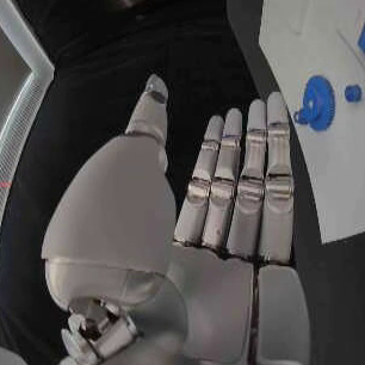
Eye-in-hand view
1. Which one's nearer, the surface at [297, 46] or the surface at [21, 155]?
surface at [297, 46]
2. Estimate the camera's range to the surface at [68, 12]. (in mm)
744
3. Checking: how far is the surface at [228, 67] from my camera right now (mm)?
763
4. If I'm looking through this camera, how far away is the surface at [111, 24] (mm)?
896
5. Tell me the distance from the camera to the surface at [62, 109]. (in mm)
933
